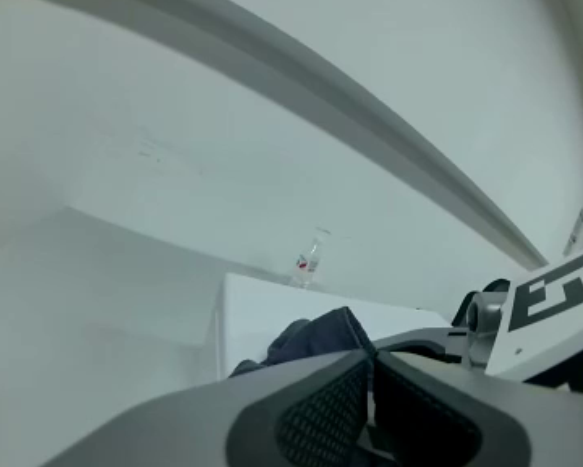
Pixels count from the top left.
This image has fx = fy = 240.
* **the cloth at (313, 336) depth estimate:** 16 cm.
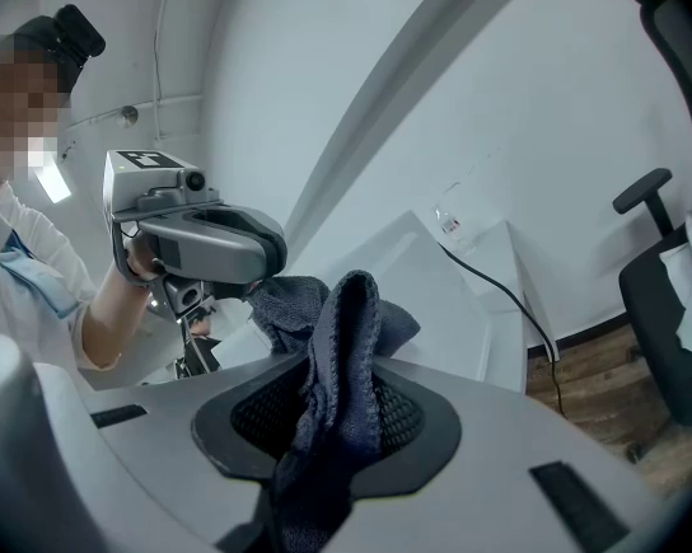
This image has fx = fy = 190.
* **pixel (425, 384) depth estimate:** 7 cm.
